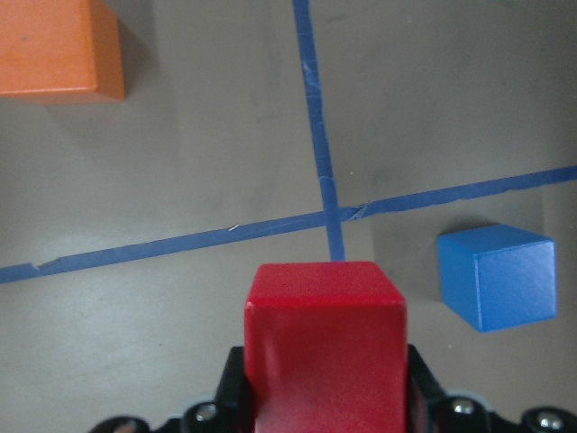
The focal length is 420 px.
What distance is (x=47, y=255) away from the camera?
0.851ft

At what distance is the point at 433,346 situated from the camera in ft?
0.968

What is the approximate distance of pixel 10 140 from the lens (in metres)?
0.246

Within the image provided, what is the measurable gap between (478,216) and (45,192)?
0.276 meters

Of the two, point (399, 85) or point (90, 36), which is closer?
point (90, 36)

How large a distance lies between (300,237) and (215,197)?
6.0 centimetres

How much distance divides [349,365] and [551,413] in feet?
0.171

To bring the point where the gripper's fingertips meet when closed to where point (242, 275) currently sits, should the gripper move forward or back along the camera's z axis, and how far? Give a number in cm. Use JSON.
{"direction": "forward", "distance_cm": 11.3}

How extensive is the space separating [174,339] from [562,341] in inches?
10.89

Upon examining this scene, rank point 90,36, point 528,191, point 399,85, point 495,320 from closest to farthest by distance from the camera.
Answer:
1. point 90,36
2. point 495,320
3. point 399,85
4. point 528,191

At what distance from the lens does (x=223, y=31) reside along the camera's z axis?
24.8 centimetres

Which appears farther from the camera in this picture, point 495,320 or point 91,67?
point 495,320

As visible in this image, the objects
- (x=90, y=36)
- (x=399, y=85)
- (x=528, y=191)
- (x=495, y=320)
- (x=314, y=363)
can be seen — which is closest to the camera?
(x=314, y=363)

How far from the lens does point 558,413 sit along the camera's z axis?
0.332ft

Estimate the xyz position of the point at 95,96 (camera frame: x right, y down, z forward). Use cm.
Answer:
(-10.3, -6.3, 22.1)

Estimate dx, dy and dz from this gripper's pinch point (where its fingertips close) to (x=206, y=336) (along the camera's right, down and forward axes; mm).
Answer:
(-68, 22, 118)

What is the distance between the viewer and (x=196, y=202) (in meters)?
0.263

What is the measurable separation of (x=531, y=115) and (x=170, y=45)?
232 mm

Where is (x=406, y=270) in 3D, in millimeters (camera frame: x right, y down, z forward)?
(78, 36, 284)

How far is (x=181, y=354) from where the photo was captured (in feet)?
0.913

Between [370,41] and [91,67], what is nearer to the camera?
[91,67]

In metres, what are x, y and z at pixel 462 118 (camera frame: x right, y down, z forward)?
(0.110, -0.063, 0.270)

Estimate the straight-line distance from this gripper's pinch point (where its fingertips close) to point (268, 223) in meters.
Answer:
0.124

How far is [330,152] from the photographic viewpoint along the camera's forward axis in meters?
0.265

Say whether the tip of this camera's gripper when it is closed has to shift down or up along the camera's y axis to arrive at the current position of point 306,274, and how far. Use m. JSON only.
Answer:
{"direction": "up", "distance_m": 0.036}

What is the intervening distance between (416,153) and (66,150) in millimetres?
217

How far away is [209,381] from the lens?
0.929 ft
